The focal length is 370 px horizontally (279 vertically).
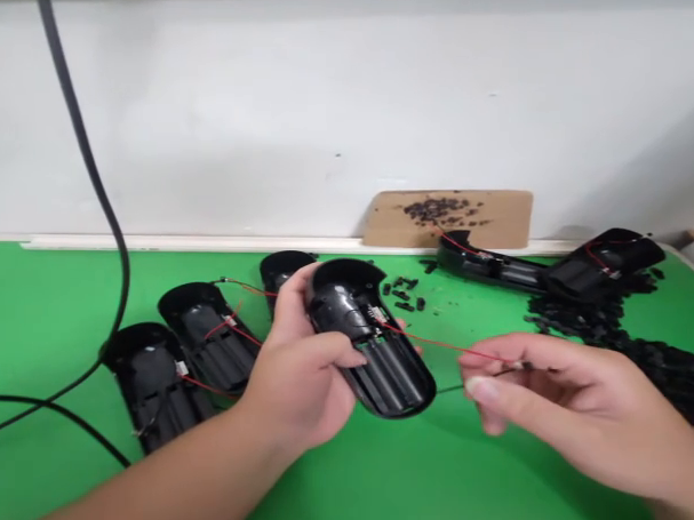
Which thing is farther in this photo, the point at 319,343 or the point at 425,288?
the point at 425,288

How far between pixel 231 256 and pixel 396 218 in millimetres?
211

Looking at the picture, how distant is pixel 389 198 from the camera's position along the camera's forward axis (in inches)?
16.50

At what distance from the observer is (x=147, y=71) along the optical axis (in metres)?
0.276

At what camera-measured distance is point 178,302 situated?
34.2 cm

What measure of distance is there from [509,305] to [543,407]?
22.4 centimetres

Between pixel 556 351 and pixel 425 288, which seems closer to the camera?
pixel 556 351

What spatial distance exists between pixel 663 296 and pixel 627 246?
7.5cm

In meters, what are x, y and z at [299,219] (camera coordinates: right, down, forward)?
(-0.060, -0.067, 0.449)

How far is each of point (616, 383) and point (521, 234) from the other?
11.49 inches

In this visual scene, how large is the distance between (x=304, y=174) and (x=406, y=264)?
0.180m

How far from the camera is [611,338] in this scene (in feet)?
1.244

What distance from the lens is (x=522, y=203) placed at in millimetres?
435

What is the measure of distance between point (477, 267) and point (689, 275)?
235mm

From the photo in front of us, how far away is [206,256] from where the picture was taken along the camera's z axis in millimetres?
452

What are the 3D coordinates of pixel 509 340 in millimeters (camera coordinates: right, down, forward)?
(88, 59, 223)

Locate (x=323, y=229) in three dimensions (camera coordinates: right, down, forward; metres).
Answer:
(-0.032, -0.052, 0.466)

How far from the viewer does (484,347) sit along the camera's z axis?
0.742 feet

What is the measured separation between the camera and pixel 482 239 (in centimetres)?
45.7

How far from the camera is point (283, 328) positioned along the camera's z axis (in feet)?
0.797
